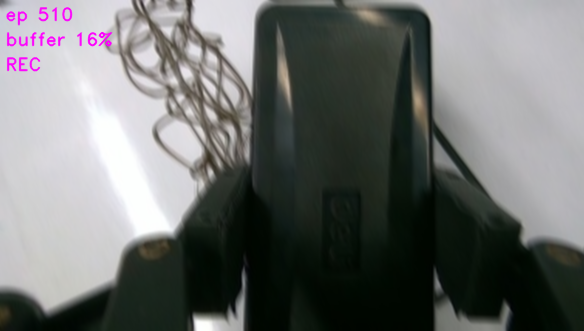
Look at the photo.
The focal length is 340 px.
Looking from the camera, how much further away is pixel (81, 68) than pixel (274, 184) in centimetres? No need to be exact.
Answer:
7 centimeters
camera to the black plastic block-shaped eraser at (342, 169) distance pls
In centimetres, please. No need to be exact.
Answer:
8 centimeters
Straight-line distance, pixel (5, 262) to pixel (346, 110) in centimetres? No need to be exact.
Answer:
14 centimeters
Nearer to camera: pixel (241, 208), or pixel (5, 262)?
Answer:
pixel (241, 208)
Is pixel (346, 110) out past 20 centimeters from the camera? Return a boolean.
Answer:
false
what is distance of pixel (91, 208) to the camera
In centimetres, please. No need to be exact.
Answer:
13 centimeters
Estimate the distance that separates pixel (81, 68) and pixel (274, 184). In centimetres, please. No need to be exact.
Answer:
12 centimeters
